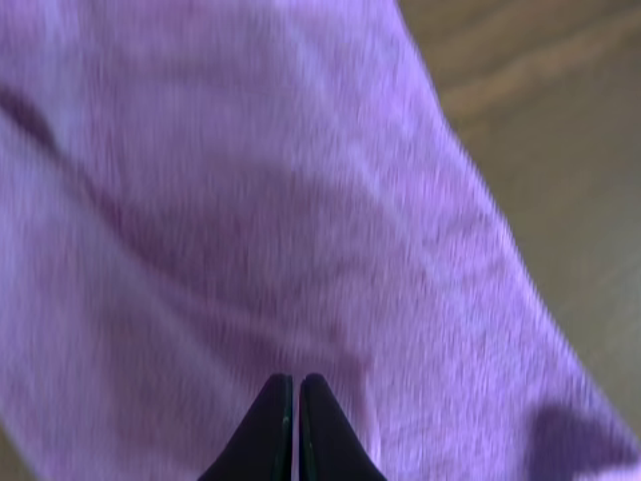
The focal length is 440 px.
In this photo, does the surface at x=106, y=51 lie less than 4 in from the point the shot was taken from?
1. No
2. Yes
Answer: 1
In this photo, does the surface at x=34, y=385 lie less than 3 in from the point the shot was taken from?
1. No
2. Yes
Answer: 1
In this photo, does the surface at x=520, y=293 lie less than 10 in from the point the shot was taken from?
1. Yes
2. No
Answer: 1
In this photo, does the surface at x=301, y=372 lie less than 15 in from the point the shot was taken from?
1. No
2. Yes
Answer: 2
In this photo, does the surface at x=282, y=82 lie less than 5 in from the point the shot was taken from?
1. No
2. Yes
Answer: 1
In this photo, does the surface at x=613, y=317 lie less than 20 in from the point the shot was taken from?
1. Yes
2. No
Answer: 1
